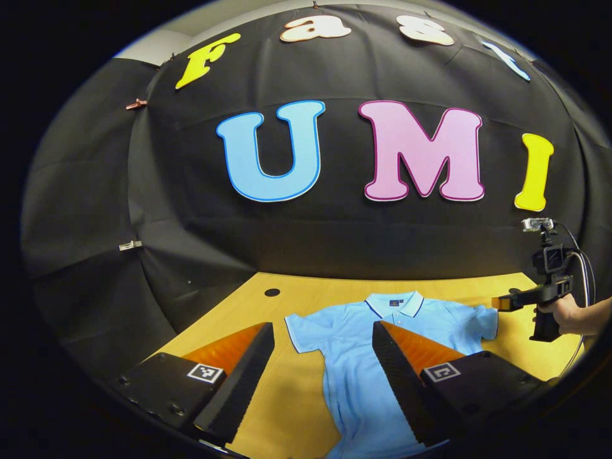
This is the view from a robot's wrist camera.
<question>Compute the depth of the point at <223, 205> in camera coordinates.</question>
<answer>630 mm</answer>
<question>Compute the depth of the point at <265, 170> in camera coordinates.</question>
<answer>541 mm</answer>
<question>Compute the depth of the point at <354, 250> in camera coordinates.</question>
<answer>600 mm</answer>
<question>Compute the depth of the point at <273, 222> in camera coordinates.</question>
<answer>621 mm</answer>
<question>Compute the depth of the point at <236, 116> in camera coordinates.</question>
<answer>494 mm</answer>
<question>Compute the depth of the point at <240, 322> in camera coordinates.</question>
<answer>472 mm</answer>
